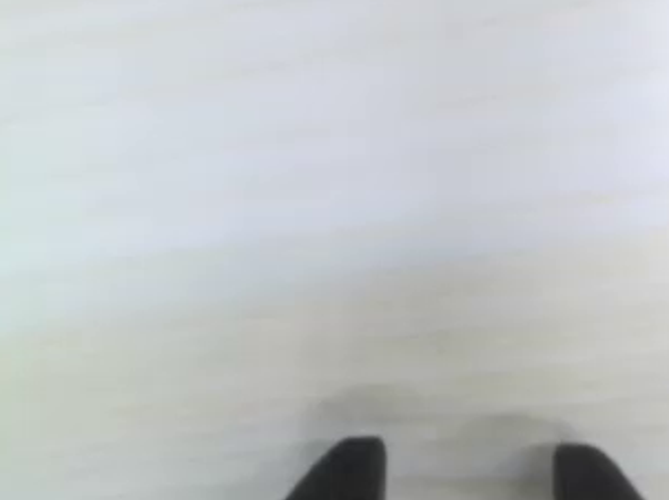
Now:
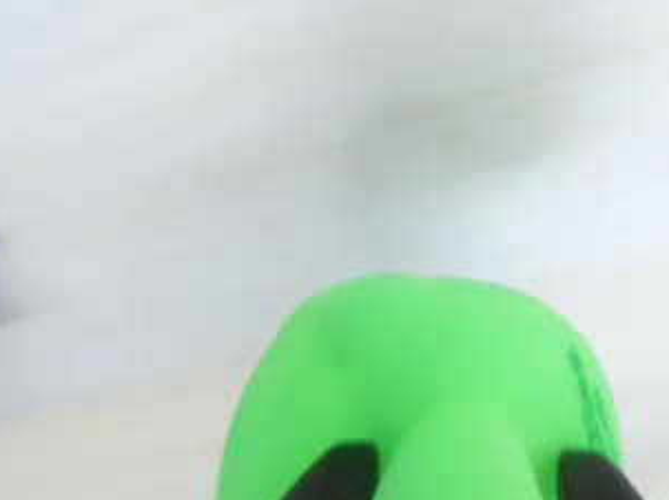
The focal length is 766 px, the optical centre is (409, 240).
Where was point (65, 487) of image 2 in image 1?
out of view
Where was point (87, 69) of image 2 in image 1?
out of view
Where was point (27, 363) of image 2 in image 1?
out of view
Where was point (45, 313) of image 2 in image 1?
out of view
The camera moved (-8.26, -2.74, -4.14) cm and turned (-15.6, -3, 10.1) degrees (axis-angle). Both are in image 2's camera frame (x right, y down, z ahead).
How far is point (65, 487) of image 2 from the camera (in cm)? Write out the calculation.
Same point in image 1: out of view, so can't triangulate
Estimated depth ≈ 22.1 cm
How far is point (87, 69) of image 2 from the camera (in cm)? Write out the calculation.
Same point in image 1: out of view, so can't triangulate
Estimated depth ≈ 17.6 cm
